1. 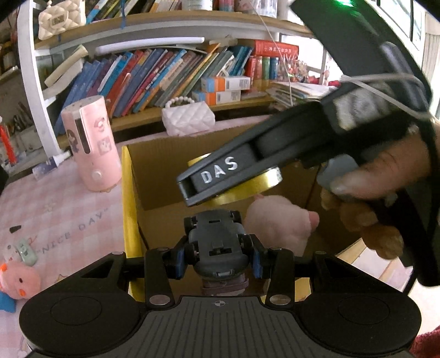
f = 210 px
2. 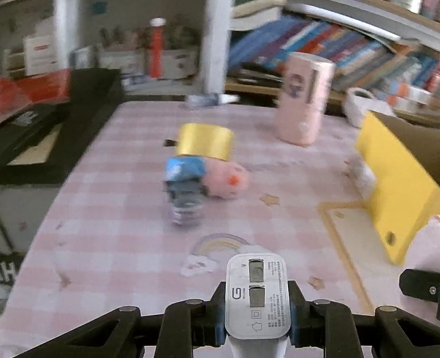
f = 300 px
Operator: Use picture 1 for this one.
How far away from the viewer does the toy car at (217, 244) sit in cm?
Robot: 12.2
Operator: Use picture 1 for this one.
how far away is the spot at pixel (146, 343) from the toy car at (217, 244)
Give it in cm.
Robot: 8.4
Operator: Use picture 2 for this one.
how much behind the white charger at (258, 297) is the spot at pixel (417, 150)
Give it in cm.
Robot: 33.6
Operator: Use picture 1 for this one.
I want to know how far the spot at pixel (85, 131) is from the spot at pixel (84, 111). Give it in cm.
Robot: 3.3
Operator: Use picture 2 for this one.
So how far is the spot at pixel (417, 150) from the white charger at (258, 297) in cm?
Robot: 47.9
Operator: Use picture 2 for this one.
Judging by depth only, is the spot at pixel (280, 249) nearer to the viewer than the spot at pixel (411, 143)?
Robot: yes
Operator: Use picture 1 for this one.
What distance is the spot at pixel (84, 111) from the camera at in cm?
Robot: 24.8
